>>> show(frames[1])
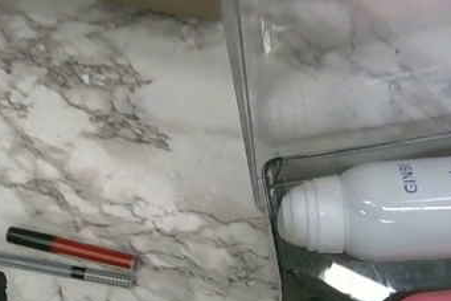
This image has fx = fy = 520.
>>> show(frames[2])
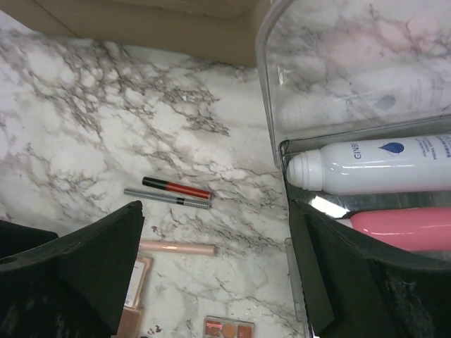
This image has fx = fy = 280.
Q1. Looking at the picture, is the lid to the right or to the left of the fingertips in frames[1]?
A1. right

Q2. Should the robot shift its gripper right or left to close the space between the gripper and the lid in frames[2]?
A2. right

